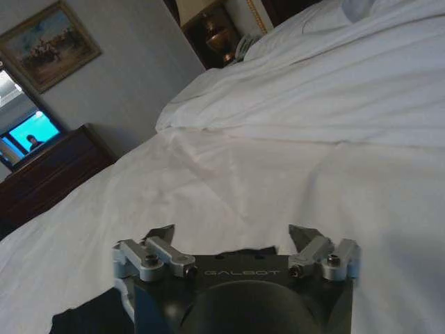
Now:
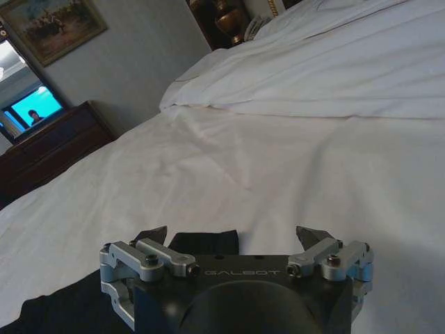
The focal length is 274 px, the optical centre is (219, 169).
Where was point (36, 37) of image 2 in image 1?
[32, 66]
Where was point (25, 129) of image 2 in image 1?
[24, 155]
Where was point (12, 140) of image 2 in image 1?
[11, 166]
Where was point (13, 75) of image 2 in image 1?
[10, 102]
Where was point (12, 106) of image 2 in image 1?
[10, 132]
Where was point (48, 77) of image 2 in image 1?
[44, 103]
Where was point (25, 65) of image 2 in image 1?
[21, 92]
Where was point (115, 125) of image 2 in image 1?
[114, 148]
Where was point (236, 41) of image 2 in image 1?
[228, 59]
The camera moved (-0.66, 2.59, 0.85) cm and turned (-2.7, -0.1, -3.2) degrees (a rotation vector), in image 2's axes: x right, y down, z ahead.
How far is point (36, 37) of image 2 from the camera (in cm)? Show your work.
Same point in image 1: (32, 66)
Lens distortion: small
Without the rotation = (32, 66) rotated by (2.7, 0.1, 3.2) degrees = (35, 41)
Shift in y = 41 - 37 = 4 px, too small to triangulate
Depth ≈ 277.6 cm
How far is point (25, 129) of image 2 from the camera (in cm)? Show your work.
Same point in image 1: (24, 155)
Lens distortion: small
Without the rotation = (24, 155) rotated by (2.7, 0.1, 3.2) degrees = (25, 131)
Shift in y = 131 - 129 = 2 px, too small to triangulate
Depth ≈ 291.9 cm
